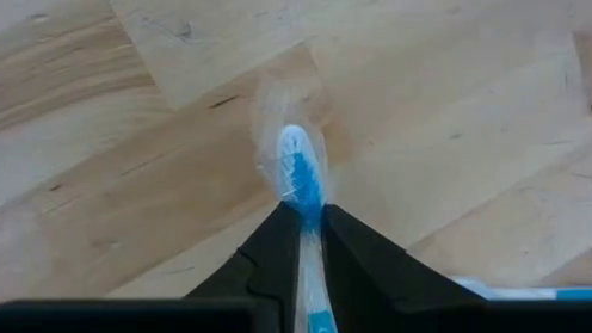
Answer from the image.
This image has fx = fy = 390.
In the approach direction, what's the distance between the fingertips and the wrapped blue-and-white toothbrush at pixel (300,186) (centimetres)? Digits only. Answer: 2.5
